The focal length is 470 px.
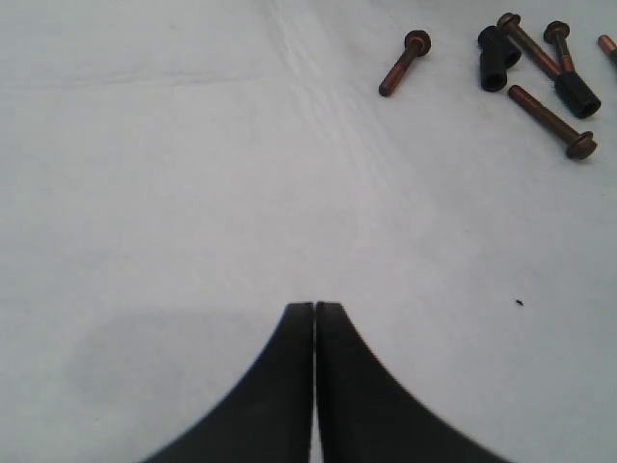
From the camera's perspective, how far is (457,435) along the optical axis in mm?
65

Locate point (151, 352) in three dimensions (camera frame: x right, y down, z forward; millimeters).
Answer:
(-64, 58, 196)

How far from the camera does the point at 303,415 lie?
0.232 feet

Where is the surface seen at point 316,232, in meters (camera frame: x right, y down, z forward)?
(0.004, 0.012, 0.247)

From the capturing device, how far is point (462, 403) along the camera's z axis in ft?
0.681

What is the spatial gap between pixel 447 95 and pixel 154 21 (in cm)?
20.9

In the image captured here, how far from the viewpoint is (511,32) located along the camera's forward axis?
1.321 feet

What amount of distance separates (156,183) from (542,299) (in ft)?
0.684

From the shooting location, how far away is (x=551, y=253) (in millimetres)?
269

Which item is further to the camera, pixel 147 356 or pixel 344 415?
pixel 147 356

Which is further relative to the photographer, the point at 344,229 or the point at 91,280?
the point at 344,229

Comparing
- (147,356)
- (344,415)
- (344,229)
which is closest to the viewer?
(344,415)

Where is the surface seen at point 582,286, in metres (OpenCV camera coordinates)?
(0.147, 0.041, 0.259)

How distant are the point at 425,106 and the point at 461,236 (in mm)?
109

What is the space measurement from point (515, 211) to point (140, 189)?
21.2 cm

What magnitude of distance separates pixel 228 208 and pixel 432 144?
142 mm

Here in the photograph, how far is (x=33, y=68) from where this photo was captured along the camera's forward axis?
0.278m

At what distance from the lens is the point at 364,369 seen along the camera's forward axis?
0.084 metres

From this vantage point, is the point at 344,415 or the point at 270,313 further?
the point at 270,313

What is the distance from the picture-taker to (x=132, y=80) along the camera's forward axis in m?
0.288

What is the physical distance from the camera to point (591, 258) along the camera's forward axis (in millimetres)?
272

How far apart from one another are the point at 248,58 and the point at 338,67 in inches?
2.52

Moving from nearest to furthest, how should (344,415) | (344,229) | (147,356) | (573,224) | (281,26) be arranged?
(344,415), (147,356), (344,229), (573,224), (281,26)
